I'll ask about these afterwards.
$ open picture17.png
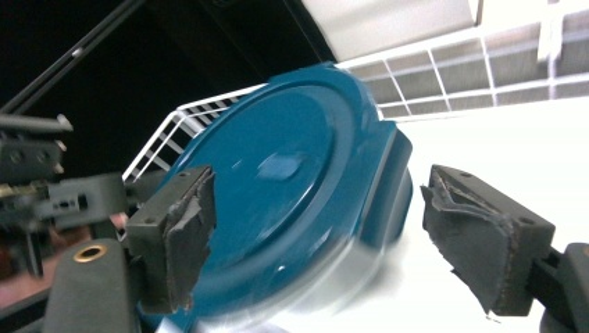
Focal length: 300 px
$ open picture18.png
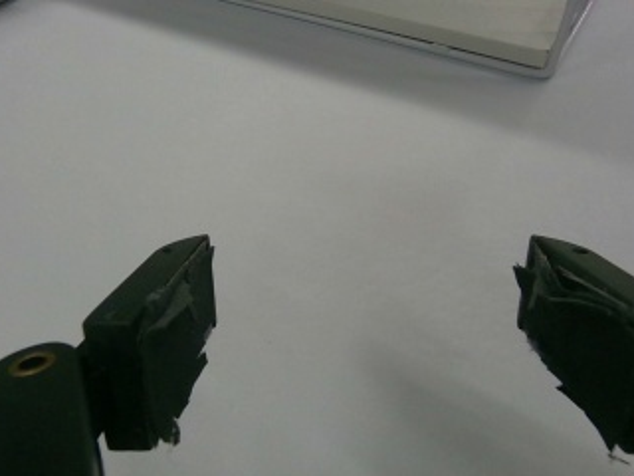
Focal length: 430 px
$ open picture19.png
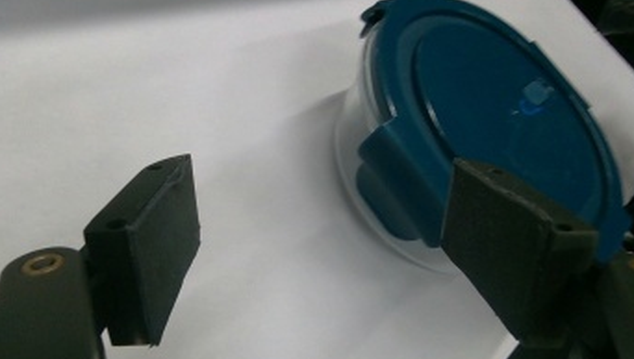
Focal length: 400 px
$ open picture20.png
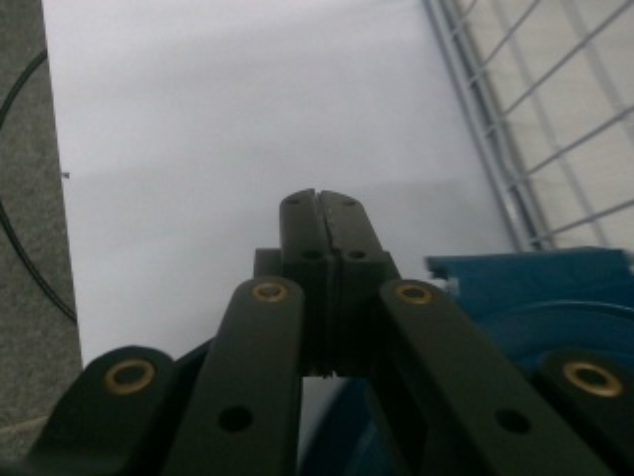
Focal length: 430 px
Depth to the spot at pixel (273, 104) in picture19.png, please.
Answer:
About 22.1 cm
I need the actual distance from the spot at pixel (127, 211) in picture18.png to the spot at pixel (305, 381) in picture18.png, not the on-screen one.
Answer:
About 11.9 cm
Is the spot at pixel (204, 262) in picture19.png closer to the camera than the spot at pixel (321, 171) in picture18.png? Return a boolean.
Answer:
True
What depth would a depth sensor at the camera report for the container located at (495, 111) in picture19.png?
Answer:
About 18.9 cm
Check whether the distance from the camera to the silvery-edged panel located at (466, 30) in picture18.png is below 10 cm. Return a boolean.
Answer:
False
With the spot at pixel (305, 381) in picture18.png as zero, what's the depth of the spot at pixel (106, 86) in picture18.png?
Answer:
About 11.6 cm
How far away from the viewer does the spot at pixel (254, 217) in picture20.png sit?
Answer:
About 16.6 cm
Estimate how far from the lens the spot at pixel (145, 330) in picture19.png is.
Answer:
About 7.7 cm
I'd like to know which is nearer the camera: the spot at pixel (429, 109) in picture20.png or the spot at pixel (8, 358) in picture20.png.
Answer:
The spot at pixel (429, 109) in picture20.png
